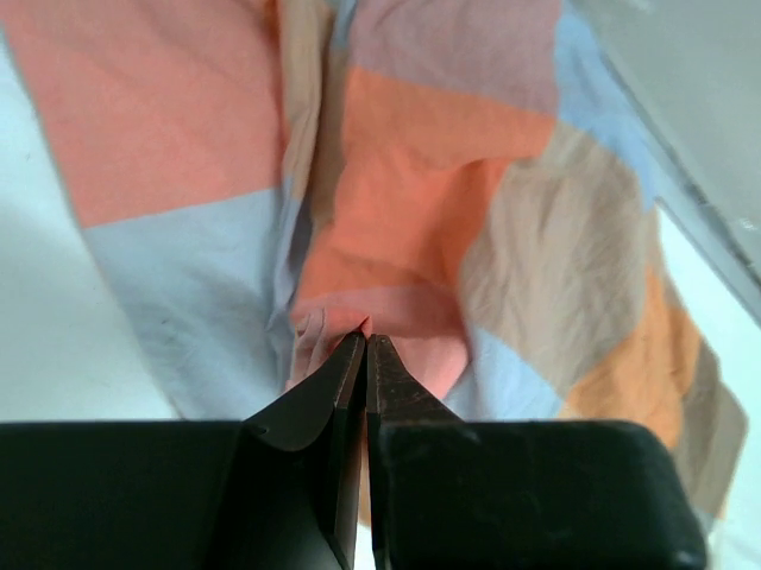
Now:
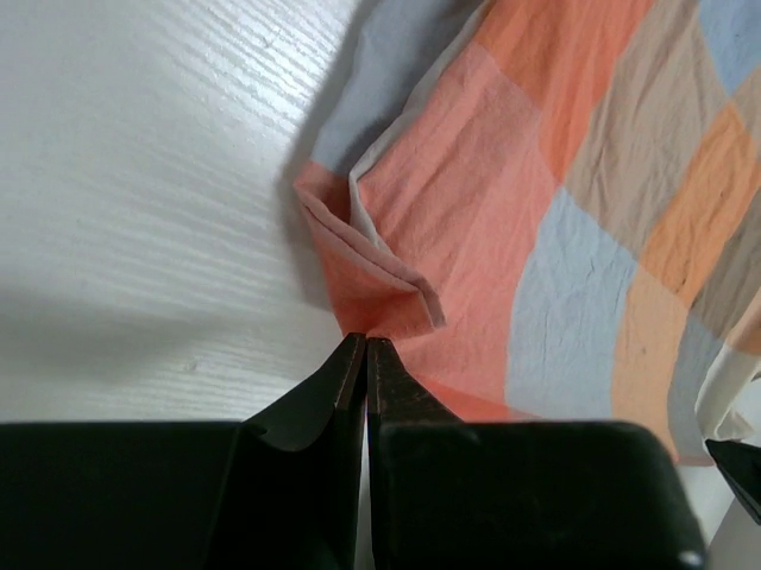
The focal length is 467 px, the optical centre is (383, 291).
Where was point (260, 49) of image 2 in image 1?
out of view
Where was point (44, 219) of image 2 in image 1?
out of view
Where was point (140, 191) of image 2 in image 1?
out of view
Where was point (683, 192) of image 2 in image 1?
out of view
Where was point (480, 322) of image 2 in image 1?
out of view
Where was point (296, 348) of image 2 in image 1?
out of view
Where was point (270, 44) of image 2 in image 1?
out of view
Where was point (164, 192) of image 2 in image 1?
out of view
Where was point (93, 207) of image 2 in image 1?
out of view
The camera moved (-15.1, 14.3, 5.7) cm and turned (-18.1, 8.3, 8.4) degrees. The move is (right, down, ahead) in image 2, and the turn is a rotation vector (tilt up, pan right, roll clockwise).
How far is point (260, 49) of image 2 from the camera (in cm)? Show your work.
Same point in image 1: out of view, so can't triangulate
Depth: about 12.7 cm
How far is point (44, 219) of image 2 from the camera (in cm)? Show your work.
Same point in image 1: out of view, so can't triangulate
Depth: about 11.2 cm
